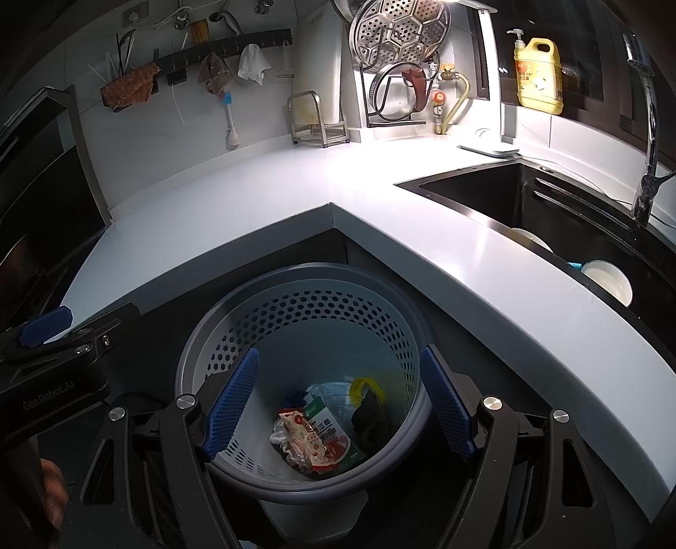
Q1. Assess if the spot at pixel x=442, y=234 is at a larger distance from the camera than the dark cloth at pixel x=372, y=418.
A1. no

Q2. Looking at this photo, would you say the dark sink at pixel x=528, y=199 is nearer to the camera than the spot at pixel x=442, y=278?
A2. no

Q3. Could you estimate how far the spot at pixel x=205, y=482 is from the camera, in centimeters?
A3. ~4.5 centimeters

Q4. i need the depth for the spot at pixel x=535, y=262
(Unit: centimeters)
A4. ~17.8 centimeters

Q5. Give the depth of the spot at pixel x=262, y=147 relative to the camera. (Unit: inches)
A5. ~28.7 inches

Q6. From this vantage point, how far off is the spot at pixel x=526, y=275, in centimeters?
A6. ~16.9 centimeters

